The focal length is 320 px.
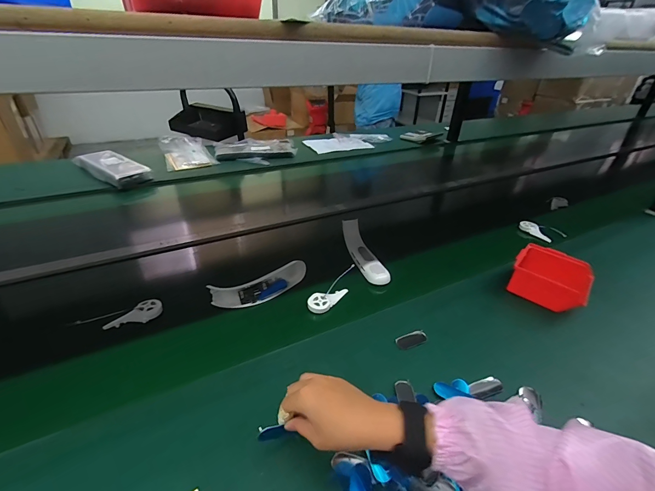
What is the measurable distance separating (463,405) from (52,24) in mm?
466

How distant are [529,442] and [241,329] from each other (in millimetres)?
586

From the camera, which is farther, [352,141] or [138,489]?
[352,141]

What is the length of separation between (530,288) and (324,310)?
15.92 inches

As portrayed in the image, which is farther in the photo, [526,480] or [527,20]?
[527,20]

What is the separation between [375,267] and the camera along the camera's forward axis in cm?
71.5

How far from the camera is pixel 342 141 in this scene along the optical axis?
1552mm

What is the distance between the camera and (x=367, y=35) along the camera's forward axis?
1.150 ft

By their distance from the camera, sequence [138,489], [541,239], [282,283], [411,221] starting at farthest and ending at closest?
[411,221] → [541,239] → [282,283] → [138,489]

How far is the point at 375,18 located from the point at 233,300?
523 millimetres

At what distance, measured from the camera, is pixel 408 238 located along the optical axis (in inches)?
75.05

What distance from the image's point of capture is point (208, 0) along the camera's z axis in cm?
28.9

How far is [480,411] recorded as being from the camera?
30.3 cm

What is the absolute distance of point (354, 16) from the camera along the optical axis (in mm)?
505

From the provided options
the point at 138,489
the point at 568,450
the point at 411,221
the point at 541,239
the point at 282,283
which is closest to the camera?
the point at 568,450

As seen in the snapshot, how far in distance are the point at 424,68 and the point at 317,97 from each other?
2478 millimetres

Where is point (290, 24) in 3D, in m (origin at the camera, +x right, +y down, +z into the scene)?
(-0.035, -0.209, 0.308)

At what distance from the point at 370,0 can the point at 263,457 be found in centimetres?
62.5

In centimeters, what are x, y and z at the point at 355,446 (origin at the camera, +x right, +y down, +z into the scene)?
(2.7, 19.8, 31.9)

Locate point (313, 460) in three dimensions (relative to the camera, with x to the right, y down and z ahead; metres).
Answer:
(-0.017, 0.262, 0.396)

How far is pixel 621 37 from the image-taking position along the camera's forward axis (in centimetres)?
59.2

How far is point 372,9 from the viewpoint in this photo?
1.537 ft

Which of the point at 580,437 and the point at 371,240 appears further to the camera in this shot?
the point at 371,240
